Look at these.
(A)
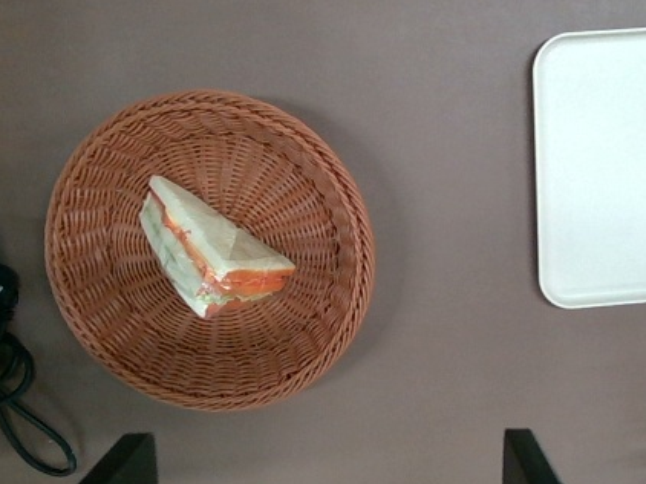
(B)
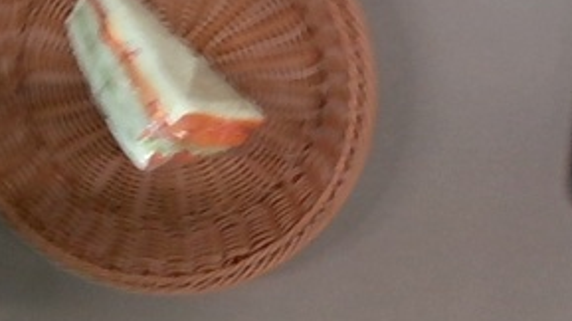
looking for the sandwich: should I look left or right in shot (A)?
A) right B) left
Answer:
B
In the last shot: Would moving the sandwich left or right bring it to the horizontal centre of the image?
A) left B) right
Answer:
B
